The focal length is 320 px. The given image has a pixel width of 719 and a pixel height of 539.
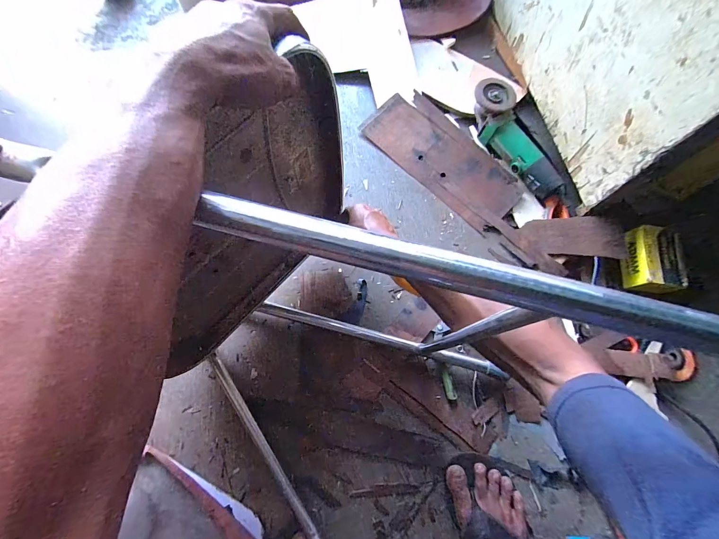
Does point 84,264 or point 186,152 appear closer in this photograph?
point 84,264

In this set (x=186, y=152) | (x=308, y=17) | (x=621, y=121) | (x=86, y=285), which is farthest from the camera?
(x=308, y=17)

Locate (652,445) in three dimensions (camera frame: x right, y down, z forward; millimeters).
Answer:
(191, 115, 210)

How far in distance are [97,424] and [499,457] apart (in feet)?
1.964

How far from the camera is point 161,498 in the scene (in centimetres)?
49.2

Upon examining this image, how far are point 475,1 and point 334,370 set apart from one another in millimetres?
937

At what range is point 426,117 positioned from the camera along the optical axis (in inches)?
28.08

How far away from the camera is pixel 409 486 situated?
529 millimetres

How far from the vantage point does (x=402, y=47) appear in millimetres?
744

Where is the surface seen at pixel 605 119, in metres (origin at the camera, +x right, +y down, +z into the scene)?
(0.417, -0.253, 0.546)

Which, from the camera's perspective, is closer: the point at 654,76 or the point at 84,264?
the point at 84,264

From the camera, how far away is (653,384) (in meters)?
0.560

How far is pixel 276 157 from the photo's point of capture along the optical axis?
37.1 cm

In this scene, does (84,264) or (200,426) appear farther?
(200,426)

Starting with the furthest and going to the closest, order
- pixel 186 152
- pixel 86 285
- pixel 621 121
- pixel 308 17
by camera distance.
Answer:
1. pixel 308 17
2. pixel 621 121
3. pixel 186 152
4. pixel 86 285

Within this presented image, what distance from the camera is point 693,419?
1.835ft

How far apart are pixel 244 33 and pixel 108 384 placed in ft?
0.706

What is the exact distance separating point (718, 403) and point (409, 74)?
875 mm

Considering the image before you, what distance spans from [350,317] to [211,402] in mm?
280

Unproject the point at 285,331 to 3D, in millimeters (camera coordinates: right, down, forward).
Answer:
(-135, 114, 590)

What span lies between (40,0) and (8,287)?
60.68 inches

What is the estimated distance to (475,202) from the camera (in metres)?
0.673

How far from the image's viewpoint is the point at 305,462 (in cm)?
54.5
